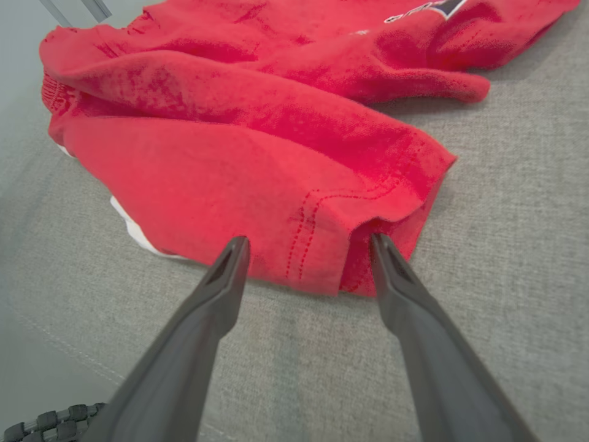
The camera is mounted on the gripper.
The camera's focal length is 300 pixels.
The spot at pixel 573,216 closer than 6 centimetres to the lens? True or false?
False.
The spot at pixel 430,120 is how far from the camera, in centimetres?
13.7
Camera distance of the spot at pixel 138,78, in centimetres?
16.4
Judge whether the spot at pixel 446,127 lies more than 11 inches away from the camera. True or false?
False.
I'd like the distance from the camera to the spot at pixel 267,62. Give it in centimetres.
16.4
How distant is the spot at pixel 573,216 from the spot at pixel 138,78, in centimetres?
20.6
